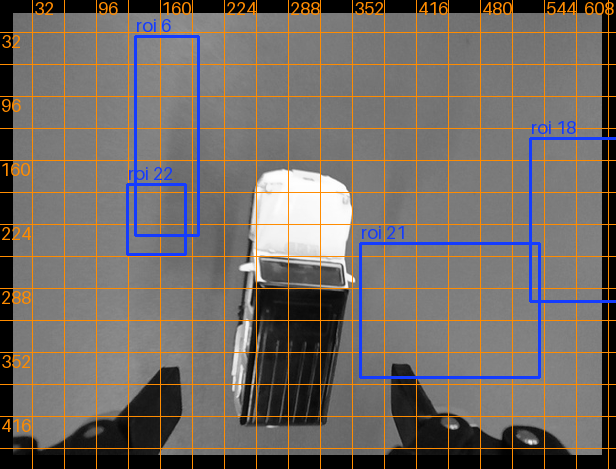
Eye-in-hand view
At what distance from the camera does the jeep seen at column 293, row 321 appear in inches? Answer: 6.3 inches
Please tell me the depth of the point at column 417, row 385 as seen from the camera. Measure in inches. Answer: 5.1 inches
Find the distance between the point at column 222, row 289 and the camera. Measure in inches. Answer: 7.9 inches
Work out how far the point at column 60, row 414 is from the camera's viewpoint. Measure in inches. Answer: 7.7 inches
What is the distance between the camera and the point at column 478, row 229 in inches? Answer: 9.0 inches
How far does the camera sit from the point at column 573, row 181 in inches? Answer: 9.4 inches
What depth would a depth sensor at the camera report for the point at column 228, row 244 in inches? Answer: 7.8 inches
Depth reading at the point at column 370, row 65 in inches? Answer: 7.8 inches
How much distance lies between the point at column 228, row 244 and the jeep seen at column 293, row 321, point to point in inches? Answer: 2.5 inches
